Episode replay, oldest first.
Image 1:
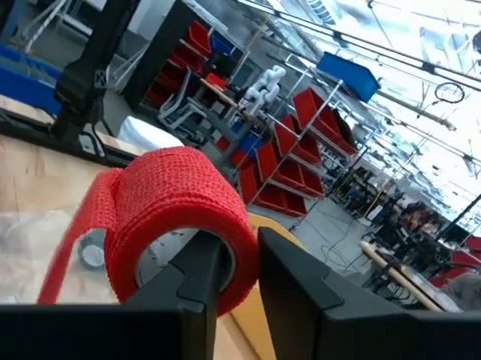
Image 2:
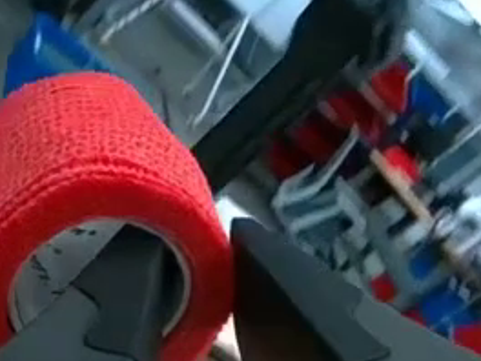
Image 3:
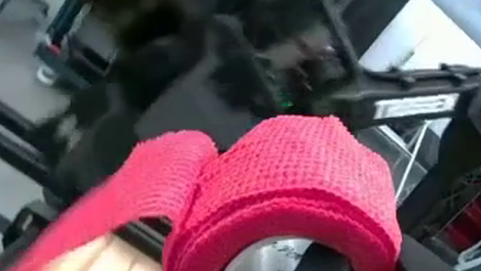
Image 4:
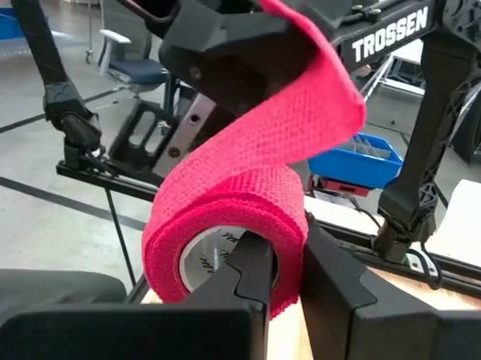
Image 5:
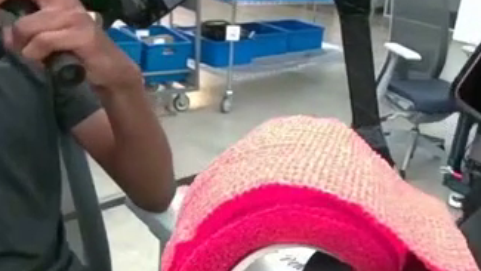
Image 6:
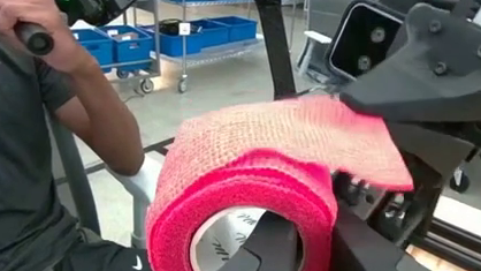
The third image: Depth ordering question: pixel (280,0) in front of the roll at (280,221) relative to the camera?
no
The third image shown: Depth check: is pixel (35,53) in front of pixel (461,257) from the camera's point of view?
yes
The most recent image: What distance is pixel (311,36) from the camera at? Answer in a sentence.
Seen from the camera, pixel (311,36) lies at a depth of 2.70 m.
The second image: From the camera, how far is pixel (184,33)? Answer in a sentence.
The estimated depth of pixel (184,33) from the camera is 4.95 m.
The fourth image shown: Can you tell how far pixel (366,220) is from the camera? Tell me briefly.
The distance between the lens and pixel (366,220) is 0.68 m.
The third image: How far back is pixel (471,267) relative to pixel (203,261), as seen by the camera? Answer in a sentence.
Seen from the camera, pixel (471,267) lies further off than pixel (203,261) by about 3.06 m.
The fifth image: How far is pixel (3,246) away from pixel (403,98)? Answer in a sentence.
The actual distance between pixel (3,246) and pixel (403,98) is close to 2.56 m.
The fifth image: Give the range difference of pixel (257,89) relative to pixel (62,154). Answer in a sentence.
Pixel (257,89) sits deeper in the scene than pixel (62,154), by 3.54 m.
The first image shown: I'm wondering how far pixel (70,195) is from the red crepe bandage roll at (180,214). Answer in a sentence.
As the crow flies, the red crepe bandage roll at (180,214) to pixel (70,195) is 0.51 m.
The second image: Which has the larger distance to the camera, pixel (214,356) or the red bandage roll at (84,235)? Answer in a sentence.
Seen from the camera, of pixel (214,356) and the red bandage roll at (84,235) the further one is pixel (214,356).
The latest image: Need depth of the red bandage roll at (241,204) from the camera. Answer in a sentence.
Measured from the camera, the red bandage roll at (241,204) is 0.09 m away.
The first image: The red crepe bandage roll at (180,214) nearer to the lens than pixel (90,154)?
yes
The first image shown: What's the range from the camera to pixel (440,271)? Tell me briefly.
Pixel (440,271) sits 3.08 m from the camera.
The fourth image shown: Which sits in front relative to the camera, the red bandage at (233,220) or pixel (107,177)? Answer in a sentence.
When the red bandage at (233,220) and pixel (107,177) are compared by distance to the camera, the closer is the red bandage at (233,220).
